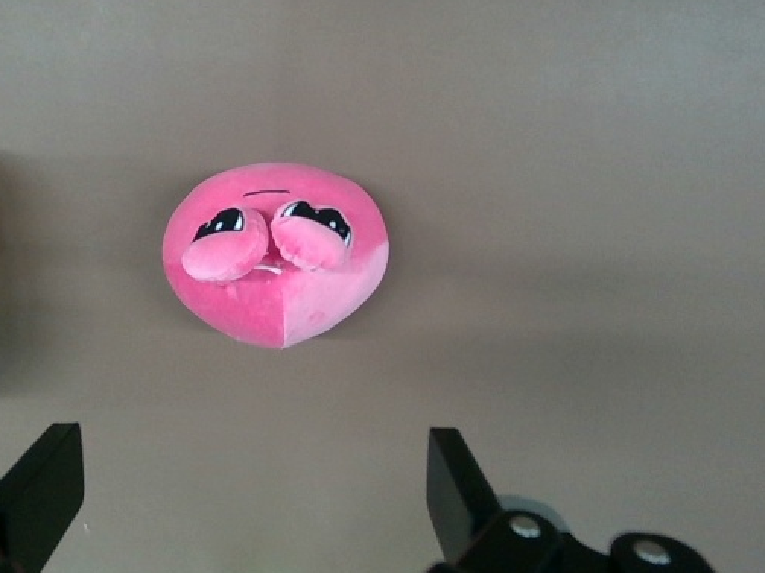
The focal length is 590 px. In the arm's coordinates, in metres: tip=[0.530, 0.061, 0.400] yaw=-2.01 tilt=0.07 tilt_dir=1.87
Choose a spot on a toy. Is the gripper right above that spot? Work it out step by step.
Toy: pixel (274, 250)
Spot straight below the gripper: (297, 267)
Offset right in the image: about -0.017 m
Offset up in the image: about 0.006 m
Image right, in the arm's axes = (cos(yaw), sin(yaw)) = (cos(-2.01), sin(-2.01)) = (-0.425, -0.905)
Image up, in the arm's axes = (-sin(yaw), cos(yaw)) = (0.905, -0.425)
Move = offset right * image right + offset up * image up = -0.017 * (-0.425, -0.905) + 0.006 * (0.905, -0.425) = (0.013, 0.013) m
Target = tip + move = (0.530, 0.061) + (0.013, 0.013) = (0.543, 0.074) m
Distance to move = sqrt(0.013^2 + 0.013^2) = 0.018 m
Lined up (within 0.02 m)? 0.018 < 0.02, so yes
